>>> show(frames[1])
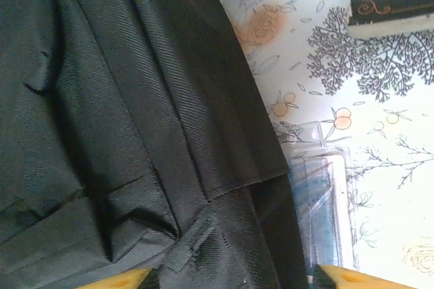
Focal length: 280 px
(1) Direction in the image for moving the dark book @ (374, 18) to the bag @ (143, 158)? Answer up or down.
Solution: down
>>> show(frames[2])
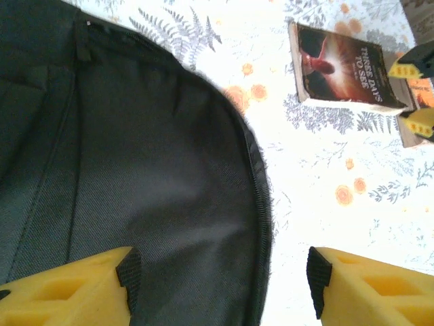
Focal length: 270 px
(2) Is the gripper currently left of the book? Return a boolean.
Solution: true
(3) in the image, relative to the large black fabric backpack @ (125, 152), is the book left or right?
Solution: right
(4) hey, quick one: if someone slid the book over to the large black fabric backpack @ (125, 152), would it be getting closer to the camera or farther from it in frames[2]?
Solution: closer
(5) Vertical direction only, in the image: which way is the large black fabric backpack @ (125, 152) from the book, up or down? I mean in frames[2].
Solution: down
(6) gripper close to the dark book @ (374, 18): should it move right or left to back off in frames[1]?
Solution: left
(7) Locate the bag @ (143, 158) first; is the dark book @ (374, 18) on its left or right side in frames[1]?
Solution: right
